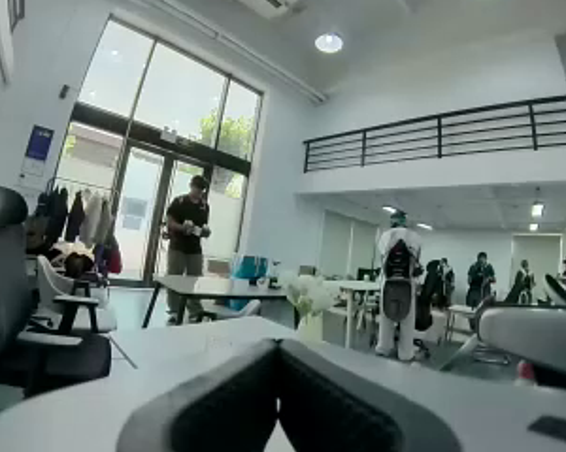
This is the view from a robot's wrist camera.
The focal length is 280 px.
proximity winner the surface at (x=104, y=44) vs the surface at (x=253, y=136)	surface at (x=104, y=44)
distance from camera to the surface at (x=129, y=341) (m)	0.79
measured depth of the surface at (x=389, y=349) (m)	3.18
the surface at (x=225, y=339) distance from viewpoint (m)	0.98
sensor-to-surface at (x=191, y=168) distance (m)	5.01
